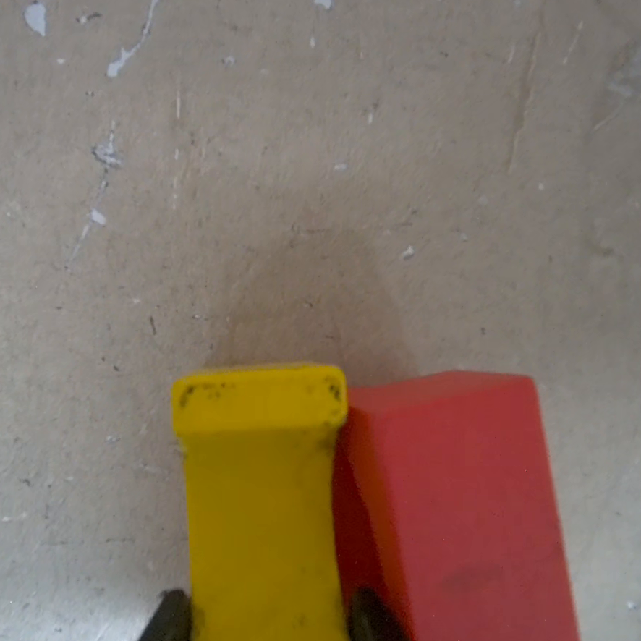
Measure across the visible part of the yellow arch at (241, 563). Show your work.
Actual size ≈ 2.6 cm
Edges: (189, 566), (336, 558)
Apparent size = √((336 − 189)² + (566 − 558)²) = 147 px
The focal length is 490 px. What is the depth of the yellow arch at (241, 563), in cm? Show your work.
Distance = focal length × actual size / apparent size = 490 × 2.6 / 147 = 8.7 cm
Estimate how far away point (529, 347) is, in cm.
12.9
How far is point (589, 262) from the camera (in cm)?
13.1
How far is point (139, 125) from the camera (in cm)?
12.2
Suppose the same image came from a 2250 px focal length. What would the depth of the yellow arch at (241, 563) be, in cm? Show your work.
Distance = focal length × actual size / apparent size = 2250 × 2.6 / 147 = 39.8 cm
